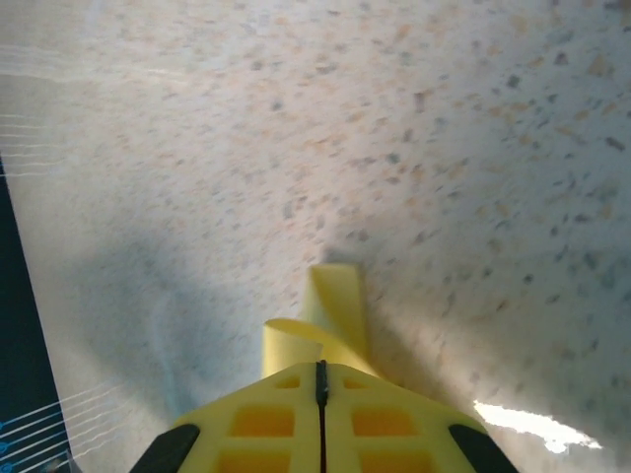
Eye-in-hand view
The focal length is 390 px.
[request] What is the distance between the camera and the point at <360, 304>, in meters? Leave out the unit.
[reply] 0.119
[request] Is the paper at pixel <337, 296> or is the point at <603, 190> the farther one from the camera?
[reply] paper at pixel <337, 296>
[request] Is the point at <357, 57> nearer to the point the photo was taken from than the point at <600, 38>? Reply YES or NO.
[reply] NO
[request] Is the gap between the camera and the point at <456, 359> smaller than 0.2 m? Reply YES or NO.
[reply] YES
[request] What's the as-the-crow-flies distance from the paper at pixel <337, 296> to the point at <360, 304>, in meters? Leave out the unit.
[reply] 0.007
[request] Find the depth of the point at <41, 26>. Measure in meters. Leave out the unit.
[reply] 0.322
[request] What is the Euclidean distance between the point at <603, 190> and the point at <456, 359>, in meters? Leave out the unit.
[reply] 0.052
